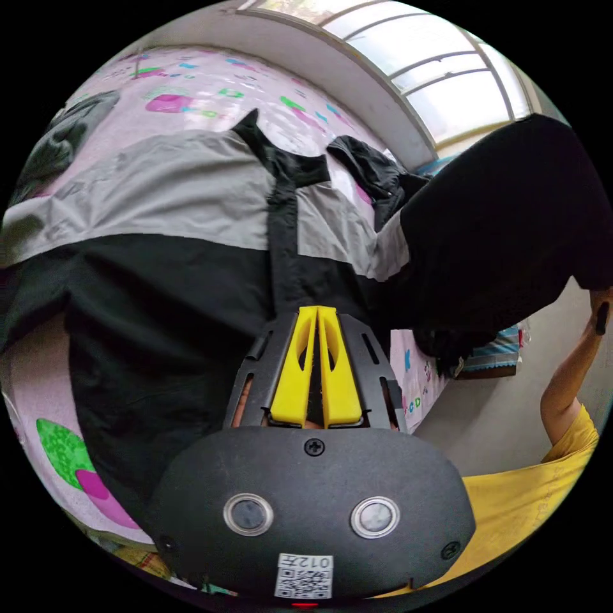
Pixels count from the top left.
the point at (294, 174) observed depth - 0.33 m
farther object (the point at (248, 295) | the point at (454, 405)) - The point at (454, 405)
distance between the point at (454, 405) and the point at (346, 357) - 2.71 m
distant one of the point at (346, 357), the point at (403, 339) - The point at (403, 339)
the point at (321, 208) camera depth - 0.35 m
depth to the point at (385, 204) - 0.53 m
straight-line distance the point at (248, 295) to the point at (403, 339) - 0.53 m
